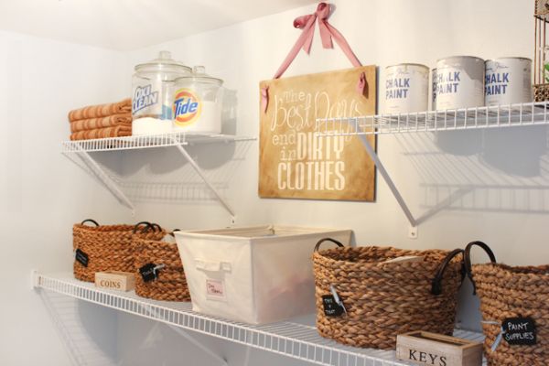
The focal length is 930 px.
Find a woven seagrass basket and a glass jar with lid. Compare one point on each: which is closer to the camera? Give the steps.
Woven seagrass basket: at (386, 292), depth ≈ 207.1 cm
Glass jar with lid: at (155, 94), depth ≈ 273.0 cm
Compare the depths: 207.1 < 273.0
Closer: woven seagrass basket
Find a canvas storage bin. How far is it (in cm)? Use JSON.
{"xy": [252, 271], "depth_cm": 225.4}
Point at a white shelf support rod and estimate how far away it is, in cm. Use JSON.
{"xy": [388, 180], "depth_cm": 226.1}
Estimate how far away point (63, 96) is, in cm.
310.5
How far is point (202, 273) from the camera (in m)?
2.37
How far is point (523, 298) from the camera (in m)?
1.90
